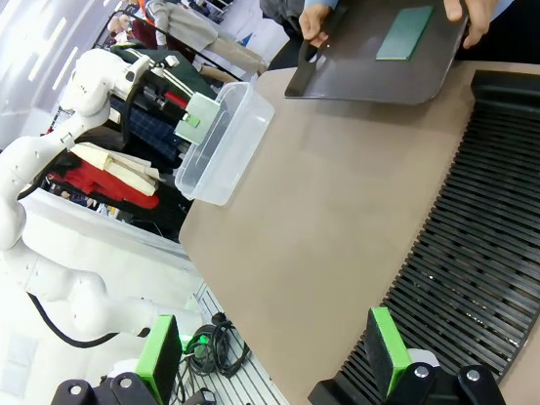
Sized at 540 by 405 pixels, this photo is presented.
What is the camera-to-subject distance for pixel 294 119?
799mm

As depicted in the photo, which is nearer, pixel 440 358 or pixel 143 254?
pixel 440 358

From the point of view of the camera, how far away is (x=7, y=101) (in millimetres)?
2975

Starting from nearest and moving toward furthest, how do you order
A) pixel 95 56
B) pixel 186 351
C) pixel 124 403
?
pixel 124 403, pixel 95 56, pixel 186 351

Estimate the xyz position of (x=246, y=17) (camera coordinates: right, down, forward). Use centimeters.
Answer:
(-30.1, -243.3, 419.9)

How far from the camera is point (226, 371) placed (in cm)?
83.5

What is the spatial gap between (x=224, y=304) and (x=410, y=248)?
17.38 inches

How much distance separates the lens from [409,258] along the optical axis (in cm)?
40.7

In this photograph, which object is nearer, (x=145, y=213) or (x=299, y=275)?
(x=299, y=275)

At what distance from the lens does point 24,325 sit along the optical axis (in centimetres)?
153.6

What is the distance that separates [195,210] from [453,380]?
101.2 centimetres

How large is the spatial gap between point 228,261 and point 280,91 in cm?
46.6

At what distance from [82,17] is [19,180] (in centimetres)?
382.8

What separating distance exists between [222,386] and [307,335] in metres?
0.47

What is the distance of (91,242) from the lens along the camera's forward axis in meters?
1.81

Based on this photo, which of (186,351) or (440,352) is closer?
(440,352)

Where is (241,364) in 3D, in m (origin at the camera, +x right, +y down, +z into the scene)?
(-0.070, 0.403, 0.817)

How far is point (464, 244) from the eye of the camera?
353mm

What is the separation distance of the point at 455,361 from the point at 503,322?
0.212 feet

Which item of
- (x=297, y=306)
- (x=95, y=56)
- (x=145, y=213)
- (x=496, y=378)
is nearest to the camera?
(x=496, y=378)

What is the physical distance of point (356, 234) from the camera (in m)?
0.52

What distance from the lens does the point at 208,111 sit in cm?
87.0

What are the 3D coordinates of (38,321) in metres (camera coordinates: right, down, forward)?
(-1.270, 0.639, 1.569)
